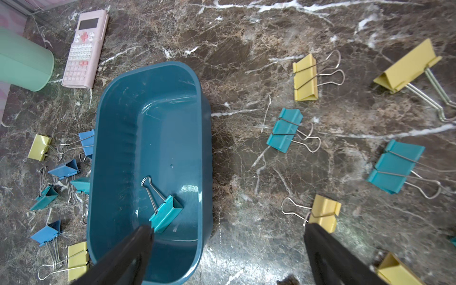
Query: What's the spacing between the jaw tips and the dark teal storage box at x=148, y=138, in mm?
Result: 230 mm.
